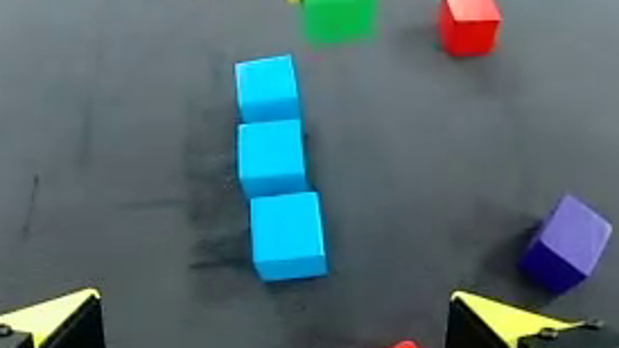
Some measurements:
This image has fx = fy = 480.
**If someone looked at this image through the back of the sheet, on which side of the red cube at (468, 19) would they see the blue cube at (288, 245), right or left?
a) right
b) left**
a

**Which side of the blue cube at (288, 245) would I tap, right or left as seen in the image, to move it farther from the red cube at (468, 19)?
a) left
b) right**
b

**Reading the image from its top edge downward, does the red cube at (468, 19) come before the blue cube at (288, 245)?
a) no
b) yes**
b

